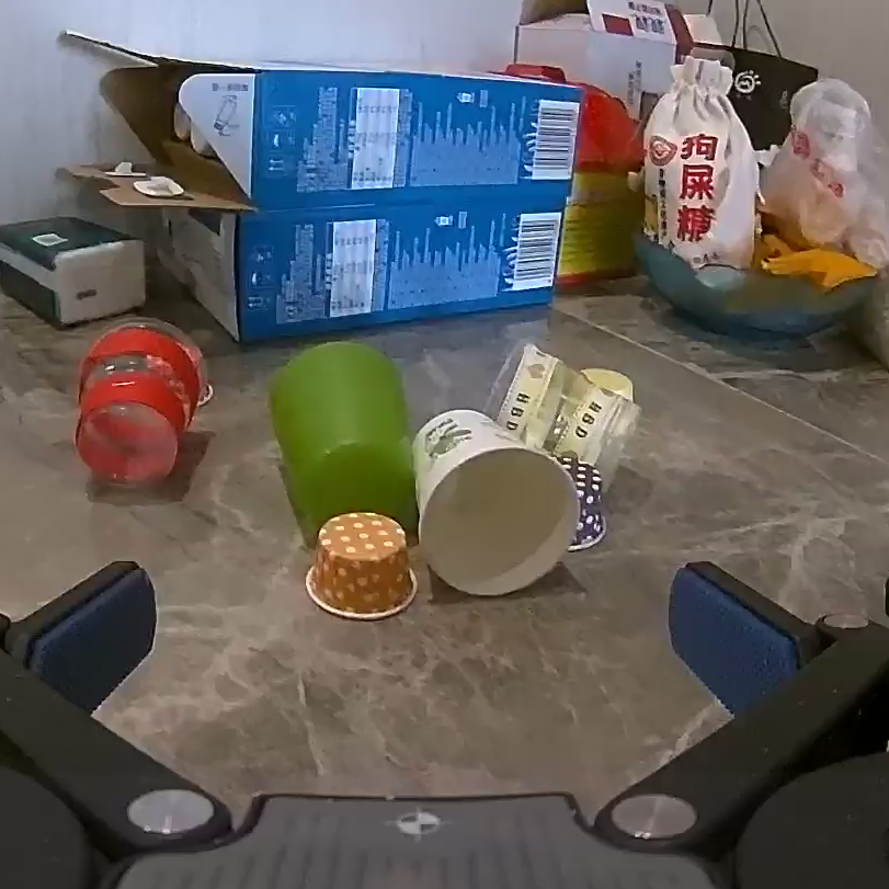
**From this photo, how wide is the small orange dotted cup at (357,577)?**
1.6 in

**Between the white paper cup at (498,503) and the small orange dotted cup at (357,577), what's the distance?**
2.6 in

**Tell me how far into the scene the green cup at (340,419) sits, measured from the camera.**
15.2 in

